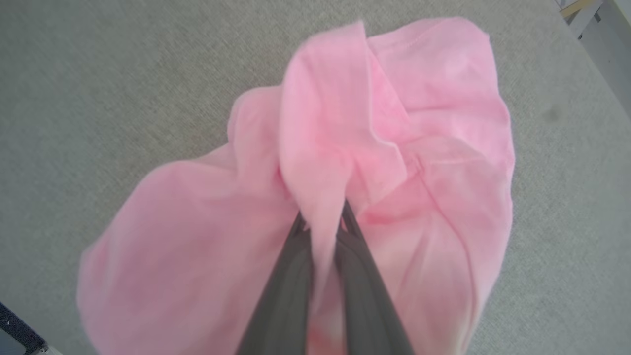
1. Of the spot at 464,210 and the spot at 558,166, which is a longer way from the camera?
the spot at 558,166
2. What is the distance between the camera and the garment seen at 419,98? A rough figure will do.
15cm
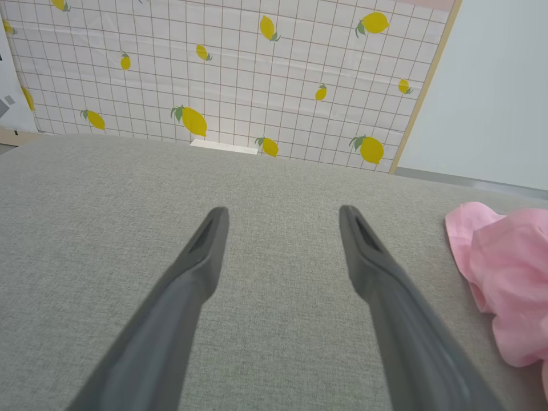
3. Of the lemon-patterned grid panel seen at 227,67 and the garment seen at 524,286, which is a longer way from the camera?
the lemon-patterned grid panel
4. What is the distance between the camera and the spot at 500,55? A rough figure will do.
81cm
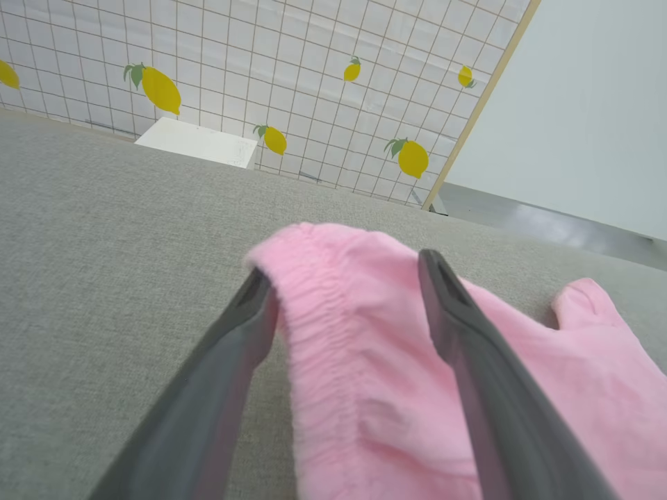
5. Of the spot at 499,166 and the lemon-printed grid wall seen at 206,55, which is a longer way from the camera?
the spot at 499,166
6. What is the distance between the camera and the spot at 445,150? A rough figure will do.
78cm
